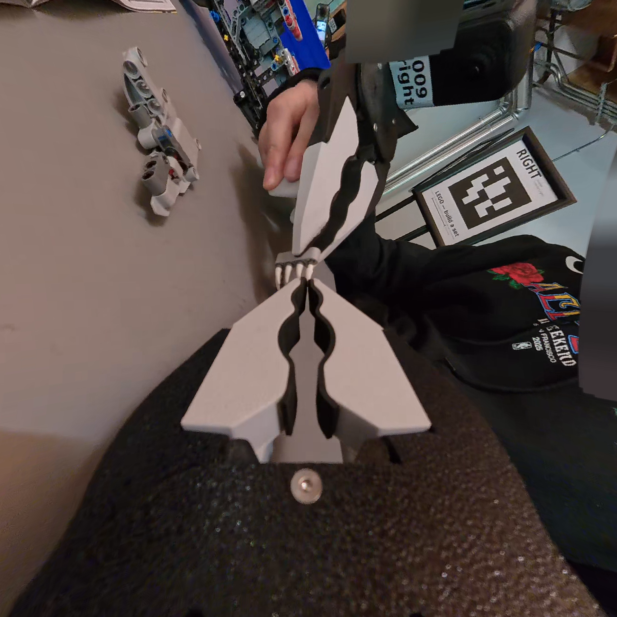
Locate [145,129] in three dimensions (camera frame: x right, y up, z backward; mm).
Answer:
(-87, 96, -139)

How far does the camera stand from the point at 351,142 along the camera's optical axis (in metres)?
0.17

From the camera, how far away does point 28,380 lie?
74 mm

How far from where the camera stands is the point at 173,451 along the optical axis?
0.194 feet

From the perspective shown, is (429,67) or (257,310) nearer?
(257,310)

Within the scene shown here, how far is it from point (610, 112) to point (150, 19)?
13.164 ft

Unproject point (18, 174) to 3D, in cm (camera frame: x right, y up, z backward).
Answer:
(-10.2, 4.7, -9.1)

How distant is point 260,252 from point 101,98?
122mm

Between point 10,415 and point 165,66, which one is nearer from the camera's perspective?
point 10,415

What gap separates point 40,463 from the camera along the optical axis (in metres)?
0.07

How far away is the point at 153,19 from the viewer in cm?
20.6

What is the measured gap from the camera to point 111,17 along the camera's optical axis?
0.16m

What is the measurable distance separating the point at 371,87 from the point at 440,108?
4254mm

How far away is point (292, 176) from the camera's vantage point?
0.17 metres

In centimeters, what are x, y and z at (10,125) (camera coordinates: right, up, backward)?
(-10.8, 6.7, -9.4)

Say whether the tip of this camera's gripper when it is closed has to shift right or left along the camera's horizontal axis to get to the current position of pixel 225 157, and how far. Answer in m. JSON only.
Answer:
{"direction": "left", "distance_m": 0.072}

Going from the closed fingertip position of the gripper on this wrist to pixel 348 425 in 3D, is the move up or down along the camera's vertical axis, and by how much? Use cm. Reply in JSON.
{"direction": "down", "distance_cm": 4.6}

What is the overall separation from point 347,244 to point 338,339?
286 millimetres

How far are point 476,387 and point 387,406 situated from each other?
26.3 centimetres

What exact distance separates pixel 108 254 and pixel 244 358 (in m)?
0.08

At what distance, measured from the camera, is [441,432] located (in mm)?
64

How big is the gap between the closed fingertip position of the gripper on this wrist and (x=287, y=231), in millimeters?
148

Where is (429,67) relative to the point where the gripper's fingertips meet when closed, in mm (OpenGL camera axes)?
(81, 147, -22)

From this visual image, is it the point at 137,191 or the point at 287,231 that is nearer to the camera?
the point at 137,191

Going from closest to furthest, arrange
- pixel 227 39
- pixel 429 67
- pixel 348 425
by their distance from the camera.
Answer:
pixel 348 425, pixel 429 67, pixel 227 39

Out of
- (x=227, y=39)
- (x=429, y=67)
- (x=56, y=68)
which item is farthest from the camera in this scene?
(x=227, y=39)

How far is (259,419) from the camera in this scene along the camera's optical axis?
0.07 metres
